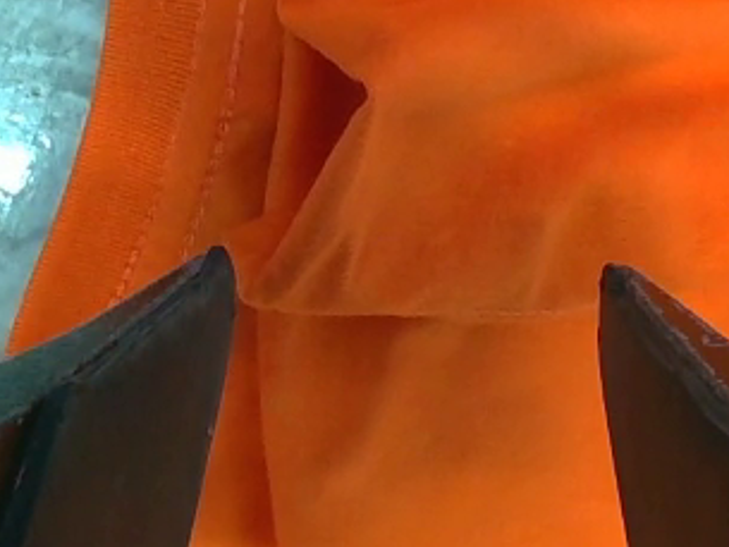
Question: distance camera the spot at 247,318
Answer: 19.7cm

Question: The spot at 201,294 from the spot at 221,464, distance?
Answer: 8.4cm

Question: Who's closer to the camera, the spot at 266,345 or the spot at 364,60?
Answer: The spot at 364,60

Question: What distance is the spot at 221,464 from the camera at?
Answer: 21.1cm

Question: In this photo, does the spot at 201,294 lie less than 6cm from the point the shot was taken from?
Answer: No

